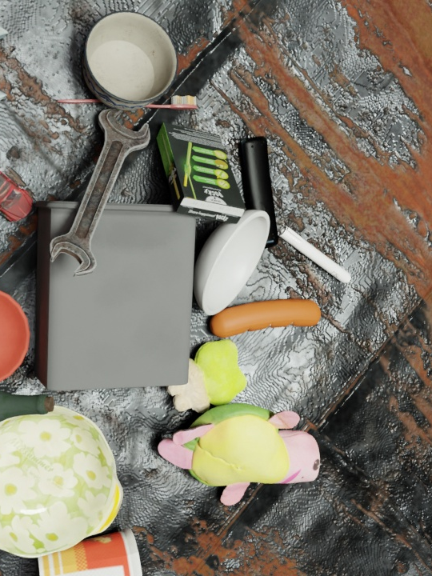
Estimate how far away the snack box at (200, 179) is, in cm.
90.6
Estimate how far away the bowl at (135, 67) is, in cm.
89.3
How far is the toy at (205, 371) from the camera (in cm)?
98.2
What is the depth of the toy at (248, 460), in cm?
98.7
